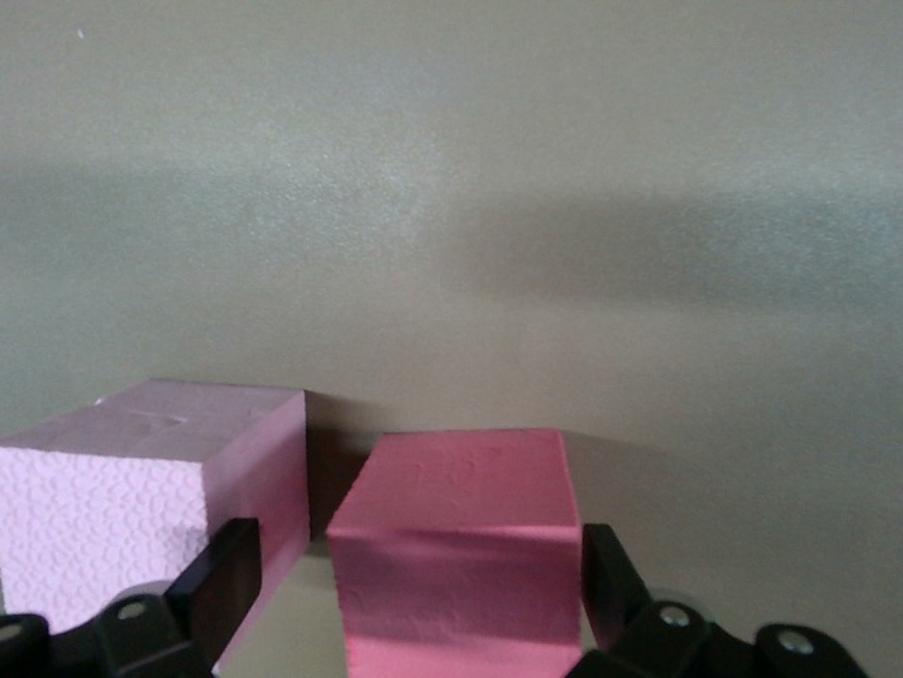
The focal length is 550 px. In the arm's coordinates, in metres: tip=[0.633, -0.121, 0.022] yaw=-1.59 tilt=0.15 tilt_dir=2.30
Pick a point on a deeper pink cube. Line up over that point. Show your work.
Deeper pink cube: pixel (460, 537)
Where the gripper would land: (421, 551)
Offset right in the image ≈ 0.016 m
Offset up in the image ≈ 0.023 m
Image right, in the arm's axes = (cos(yaw), sin(yaw)) = (cos(-1.59), sin(-1.59)) = (-0.019, -1.000)
Image up, in the arm's axes = (-sin(yaw), cos(yaw)) = (1.000, -0.019)
Move = offset right × image right + offset up × image up = 0.016 × (-0.019, -1.000) + 0.023 × (1.000, -0.019) = (0.023, -0.016) m
New position = tip + move = (0.633, -0.121) + (0.023, -0.016) = (0.656, -0.137) m
Distance to move = √(0.023² + (-0.016)²) = 0.028 m
Lined up before the move (within 0.02 m)? 0.028 ≥ 0.02, so no
